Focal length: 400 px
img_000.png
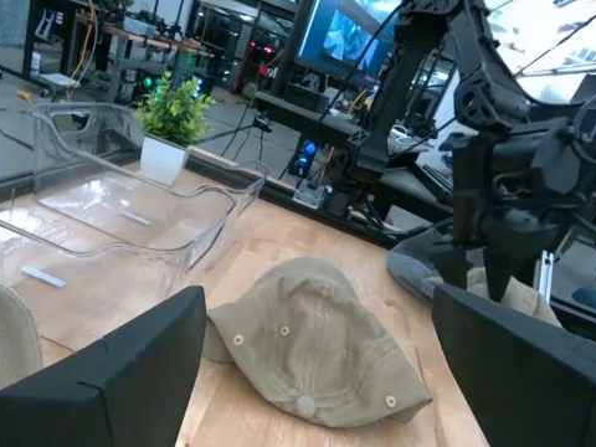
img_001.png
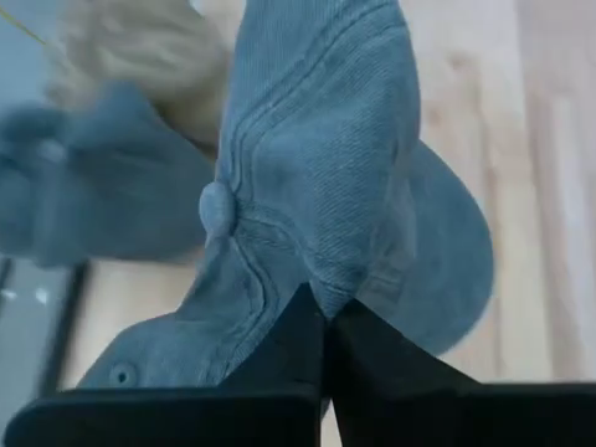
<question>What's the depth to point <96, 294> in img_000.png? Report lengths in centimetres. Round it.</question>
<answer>Somewhere near 34 cm.</answer>
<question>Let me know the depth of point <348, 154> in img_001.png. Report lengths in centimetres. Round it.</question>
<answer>10 cm from the camera.</answer>
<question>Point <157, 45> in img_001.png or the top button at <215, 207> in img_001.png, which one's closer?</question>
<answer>The top button at <215, 207> in img_001.png, by the look of it.</answer>
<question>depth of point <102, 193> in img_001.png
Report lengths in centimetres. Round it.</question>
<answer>Point <102, 193> in img_001.png sits about 37 cm away.</answer>
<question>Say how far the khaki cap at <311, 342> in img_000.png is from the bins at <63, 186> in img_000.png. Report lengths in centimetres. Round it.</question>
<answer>Around 36 cm, point to point.</answer>
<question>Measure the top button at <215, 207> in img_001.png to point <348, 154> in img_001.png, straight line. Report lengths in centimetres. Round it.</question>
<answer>Around 5 cm, point to point.</answer>
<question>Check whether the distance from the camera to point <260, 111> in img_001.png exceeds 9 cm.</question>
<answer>Yep.</answer>
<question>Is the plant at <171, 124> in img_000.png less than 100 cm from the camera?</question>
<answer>Yep.</answer>
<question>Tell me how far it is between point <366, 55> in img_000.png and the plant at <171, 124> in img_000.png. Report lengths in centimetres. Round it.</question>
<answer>Roughly 116 cm in a straight line.</answer>
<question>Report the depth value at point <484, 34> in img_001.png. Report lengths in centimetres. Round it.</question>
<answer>Depth: 53 cm.</answer>
